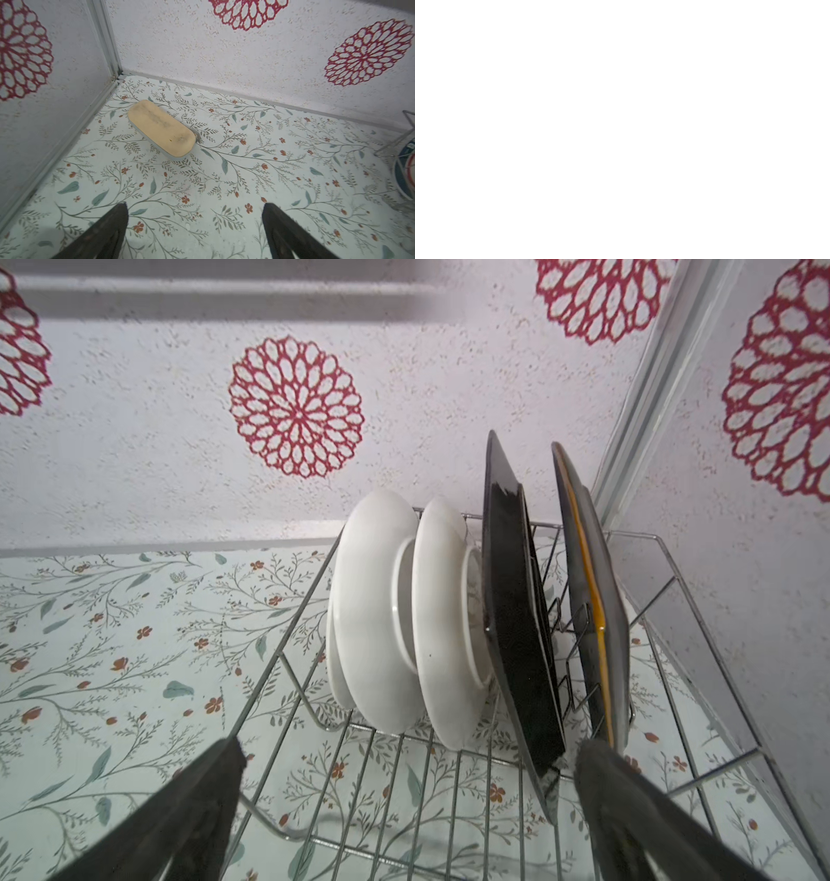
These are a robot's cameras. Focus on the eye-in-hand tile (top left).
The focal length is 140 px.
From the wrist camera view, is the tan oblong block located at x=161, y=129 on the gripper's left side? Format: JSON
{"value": true}
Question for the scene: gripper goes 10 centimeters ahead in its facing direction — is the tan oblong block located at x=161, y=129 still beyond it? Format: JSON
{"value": true}
